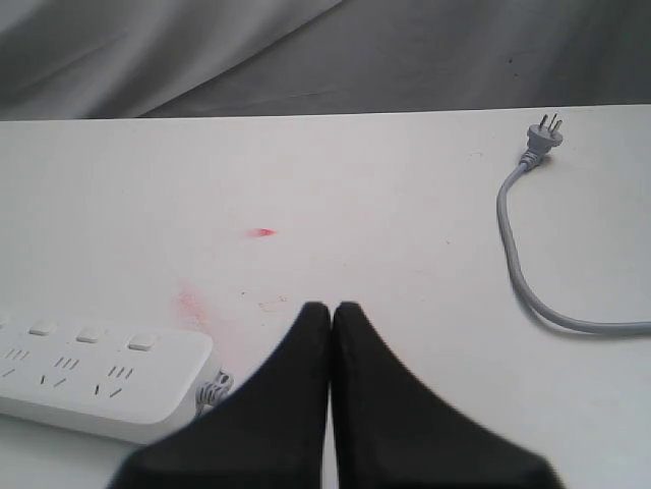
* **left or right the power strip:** left
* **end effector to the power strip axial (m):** 0.162
